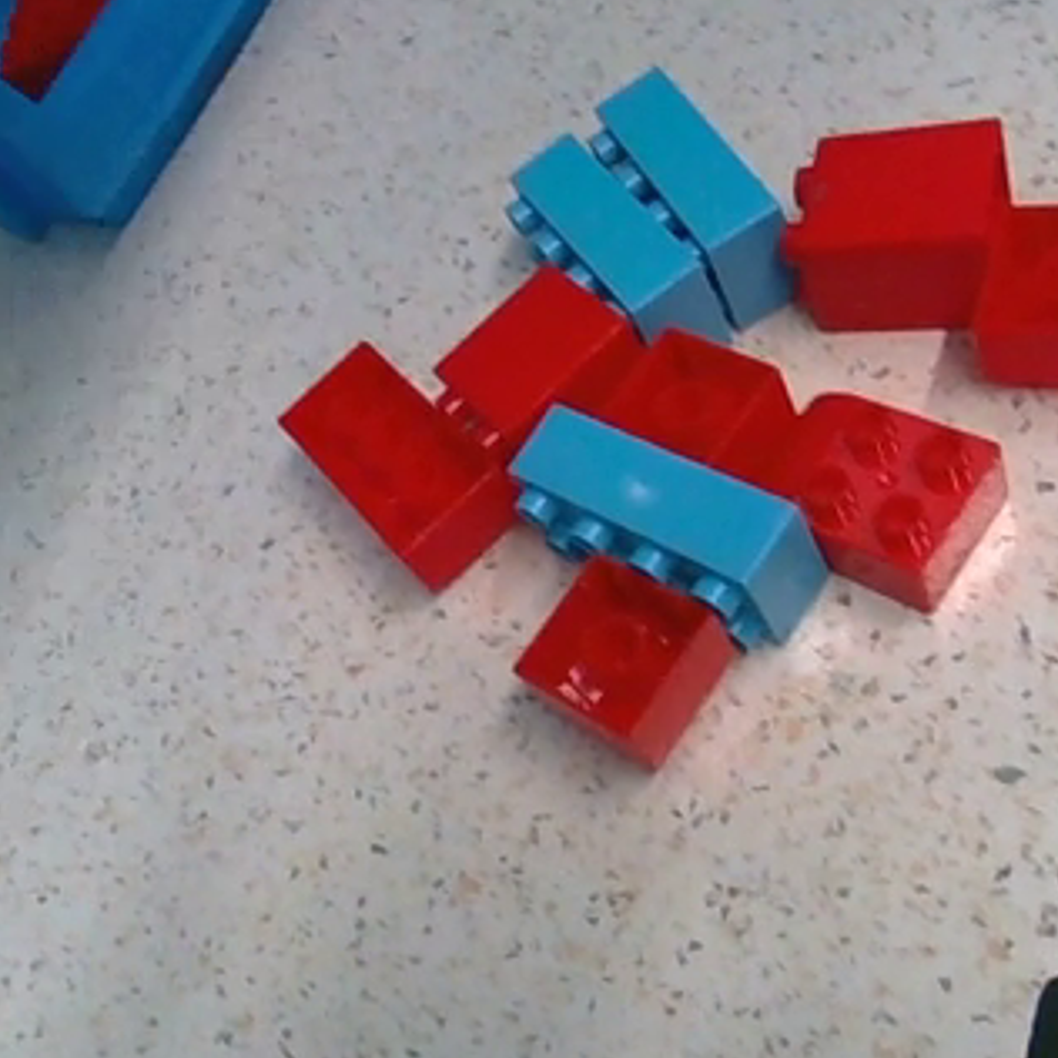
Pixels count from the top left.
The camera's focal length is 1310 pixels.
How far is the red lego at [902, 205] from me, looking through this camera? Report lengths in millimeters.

273mm.

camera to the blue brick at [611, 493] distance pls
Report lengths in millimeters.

273mm.

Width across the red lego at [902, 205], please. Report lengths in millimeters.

42mm.

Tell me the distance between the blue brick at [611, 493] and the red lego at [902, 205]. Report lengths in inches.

3in.

